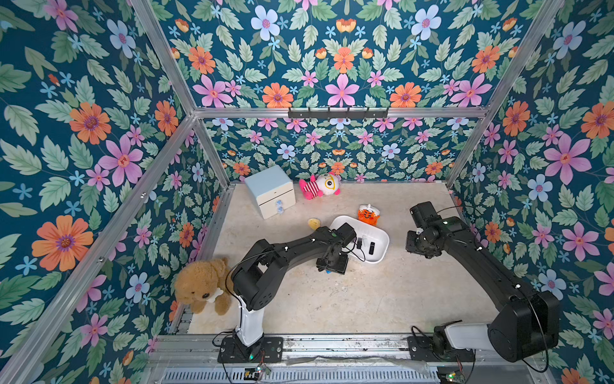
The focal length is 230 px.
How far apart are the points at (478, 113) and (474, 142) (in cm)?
14.6
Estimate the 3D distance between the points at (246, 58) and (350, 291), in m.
0.908
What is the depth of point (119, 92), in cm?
64.5
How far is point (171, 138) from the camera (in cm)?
83.6
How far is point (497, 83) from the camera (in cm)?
88.0
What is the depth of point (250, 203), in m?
1.128
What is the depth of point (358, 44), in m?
0.775
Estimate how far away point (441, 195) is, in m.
1.188
